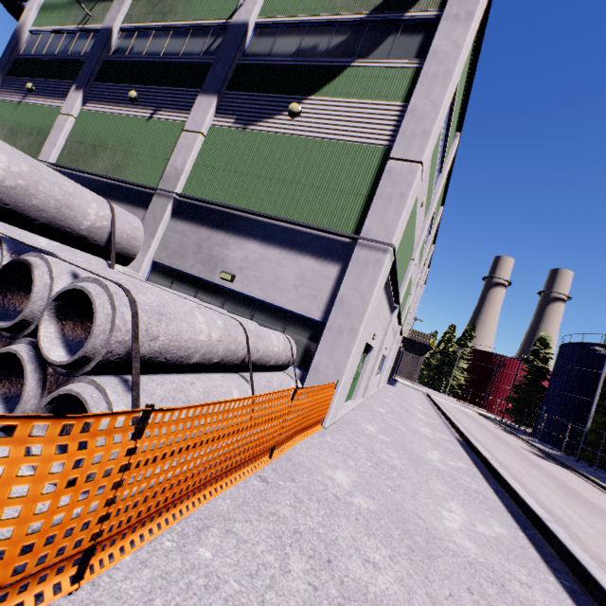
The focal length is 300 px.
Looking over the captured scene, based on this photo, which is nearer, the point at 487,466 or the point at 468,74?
the point at 487,466

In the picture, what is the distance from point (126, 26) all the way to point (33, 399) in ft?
62.8

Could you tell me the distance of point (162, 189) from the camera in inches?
441

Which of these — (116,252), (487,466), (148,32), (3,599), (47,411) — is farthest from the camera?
(148,32)

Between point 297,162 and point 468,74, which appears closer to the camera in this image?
point 297,162

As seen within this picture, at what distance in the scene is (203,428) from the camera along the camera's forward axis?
275 cm

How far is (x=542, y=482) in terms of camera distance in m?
12.2

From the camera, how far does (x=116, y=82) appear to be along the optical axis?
13883mm

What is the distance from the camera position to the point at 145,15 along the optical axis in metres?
14.3

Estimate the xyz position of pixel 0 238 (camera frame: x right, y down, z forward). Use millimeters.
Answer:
(-3974, -852, 3980)

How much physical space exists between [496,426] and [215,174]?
37.5m

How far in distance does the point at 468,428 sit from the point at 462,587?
20.0 metres

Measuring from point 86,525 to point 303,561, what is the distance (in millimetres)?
2025

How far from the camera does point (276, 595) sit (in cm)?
257

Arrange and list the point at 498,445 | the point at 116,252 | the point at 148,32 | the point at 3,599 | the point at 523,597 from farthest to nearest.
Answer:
the point at 498,445
the point at 148,32
the point at 116,252
the point at 523,597
the point at 3,599

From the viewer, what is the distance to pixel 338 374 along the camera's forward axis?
7.87 meters

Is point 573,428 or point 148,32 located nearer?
point 148,32

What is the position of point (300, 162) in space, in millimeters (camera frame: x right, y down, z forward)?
(-77, -4561, 9828)

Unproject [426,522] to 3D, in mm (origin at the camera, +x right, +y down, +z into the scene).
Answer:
(2245, 3982, 5504)

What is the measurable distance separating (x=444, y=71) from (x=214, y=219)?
27.0 ft

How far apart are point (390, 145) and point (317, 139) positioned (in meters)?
2.36

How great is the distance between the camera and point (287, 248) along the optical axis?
934 centimetres

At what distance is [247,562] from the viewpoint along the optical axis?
109 inches
